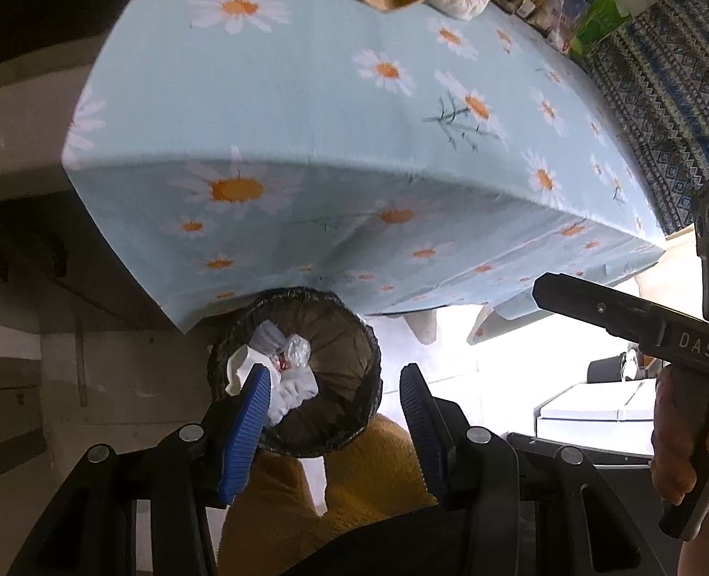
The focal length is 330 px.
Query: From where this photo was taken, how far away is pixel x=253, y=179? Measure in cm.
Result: 14.0
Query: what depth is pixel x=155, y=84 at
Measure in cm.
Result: 10.8
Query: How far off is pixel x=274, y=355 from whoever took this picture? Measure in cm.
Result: 49.5
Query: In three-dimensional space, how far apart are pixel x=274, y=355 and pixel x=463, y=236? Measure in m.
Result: 0.350
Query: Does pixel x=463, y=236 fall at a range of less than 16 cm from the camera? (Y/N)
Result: N
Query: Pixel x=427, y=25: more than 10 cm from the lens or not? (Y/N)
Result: Y
